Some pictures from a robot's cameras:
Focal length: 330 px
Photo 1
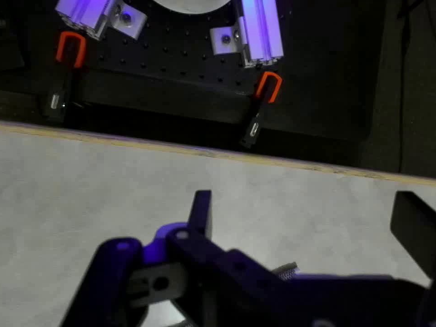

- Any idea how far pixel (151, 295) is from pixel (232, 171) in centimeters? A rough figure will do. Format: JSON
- {"result_cm": 34}
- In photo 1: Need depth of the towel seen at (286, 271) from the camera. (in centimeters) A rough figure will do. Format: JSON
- {"result_cm": 47}
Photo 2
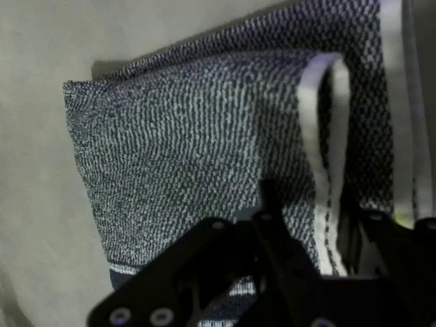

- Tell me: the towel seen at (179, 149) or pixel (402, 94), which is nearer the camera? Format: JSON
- {"result": "pixel (402, 94)"}
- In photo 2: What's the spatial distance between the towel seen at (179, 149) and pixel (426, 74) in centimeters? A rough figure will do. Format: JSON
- {"result_cm": 12}
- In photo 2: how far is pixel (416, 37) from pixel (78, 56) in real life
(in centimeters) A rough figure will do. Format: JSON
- {"result_cm": 24}
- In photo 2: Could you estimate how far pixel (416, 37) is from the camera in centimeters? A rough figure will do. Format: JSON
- {"result_cm": 14}
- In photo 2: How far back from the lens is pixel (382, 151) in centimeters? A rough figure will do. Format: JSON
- {"result_cm": 13}
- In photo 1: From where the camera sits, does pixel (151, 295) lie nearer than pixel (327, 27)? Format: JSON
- {"result": true}
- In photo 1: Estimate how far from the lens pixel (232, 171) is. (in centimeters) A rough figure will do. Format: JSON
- {"result_cm": 46}
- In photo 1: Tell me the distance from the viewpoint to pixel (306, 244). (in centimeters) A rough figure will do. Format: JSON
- {"result_cm": 47}
